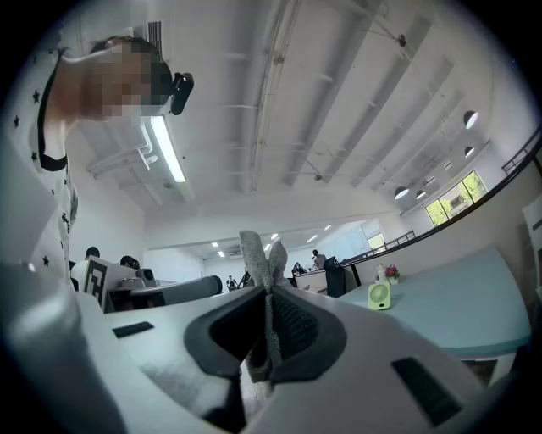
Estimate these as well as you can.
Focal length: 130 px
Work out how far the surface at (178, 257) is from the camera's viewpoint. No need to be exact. 4.20 m, roughly.
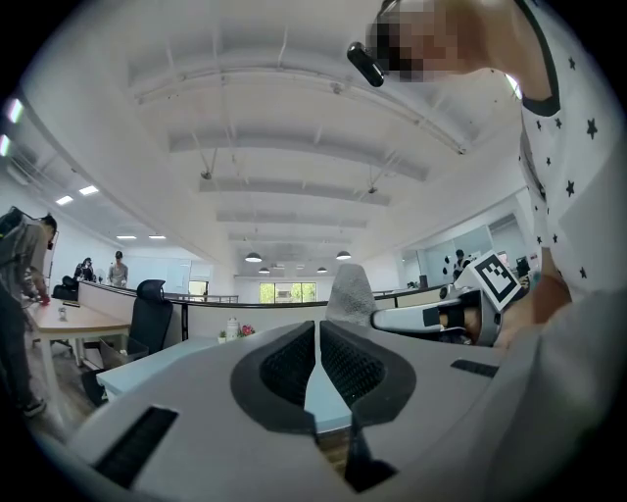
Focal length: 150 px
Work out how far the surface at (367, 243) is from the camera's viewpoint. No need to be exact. 5.48 m, roughly.
